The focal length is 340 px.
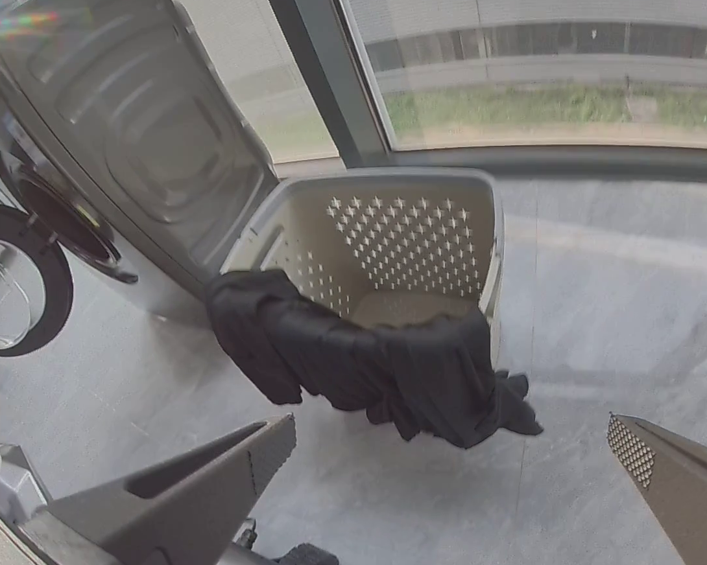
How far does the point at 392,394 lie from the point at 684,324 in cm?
58.7

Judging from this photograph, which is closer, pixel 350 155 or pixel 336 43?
pixel 336 43

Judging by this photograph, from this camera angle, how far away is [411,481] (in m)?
0.56

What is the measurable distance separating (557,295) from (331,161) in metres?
0.87

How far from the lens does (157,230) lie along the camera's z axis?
0.63 m

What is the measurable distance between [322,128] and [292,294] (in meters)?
0.76

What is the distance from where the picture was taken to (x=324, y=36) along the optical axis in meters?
0.69

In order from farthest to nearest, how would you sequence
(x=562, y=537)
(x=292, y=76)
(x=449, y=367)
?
(x=292, y=76) > (x=562, y=537) > (x=449, y=367)

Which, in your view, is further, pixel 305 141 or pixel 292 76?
pixel 305 141

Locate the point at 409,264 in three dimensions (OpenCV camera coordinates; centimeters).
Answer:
(11.0, -3.5, 66.2)

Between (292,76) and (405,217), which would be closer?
(405,217)

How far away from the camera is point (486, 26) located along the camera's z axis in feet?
1.99

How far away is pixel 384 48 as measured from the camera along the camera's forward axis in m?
0.76

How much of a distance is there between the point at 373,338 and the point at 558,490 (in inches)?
16.58

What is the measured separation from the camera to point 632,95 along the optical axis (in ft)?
1.87

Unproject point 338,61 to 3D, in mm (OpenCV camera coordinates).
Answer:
(-63, -546, 753)

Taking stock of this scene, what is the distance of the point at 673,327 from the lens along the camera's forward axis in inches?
18.31

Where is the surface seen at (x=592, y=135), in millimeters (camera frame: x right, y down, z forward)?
(640, -405, 713)

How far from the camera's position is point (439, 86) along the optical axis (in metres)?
0.79

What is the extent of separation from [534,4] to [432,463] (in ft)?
3.19

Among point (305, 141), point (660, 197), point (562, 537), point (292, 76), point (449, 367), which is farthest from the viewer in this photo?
point (305, 141)

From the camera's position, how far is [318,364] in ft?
1.42

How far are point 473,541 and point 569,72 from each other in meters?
1.02
